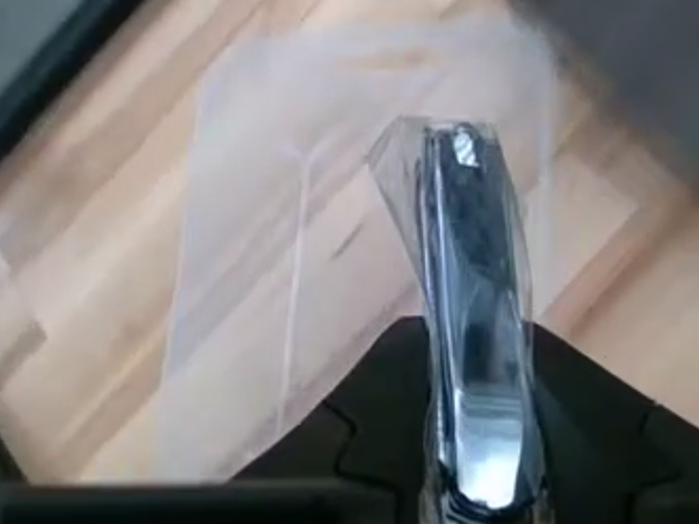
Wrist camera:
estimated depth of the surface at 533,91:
12.3 in
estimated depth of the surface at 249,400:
13.1 in
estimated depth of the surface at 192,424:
13.5 in
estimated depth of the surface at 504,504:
3.2 in
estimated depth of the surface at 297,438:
2.7 in
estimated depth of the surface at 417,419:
3.0 in
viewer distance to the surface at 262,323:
13.4 in
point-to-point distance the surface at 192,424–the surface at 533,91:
9.0 in
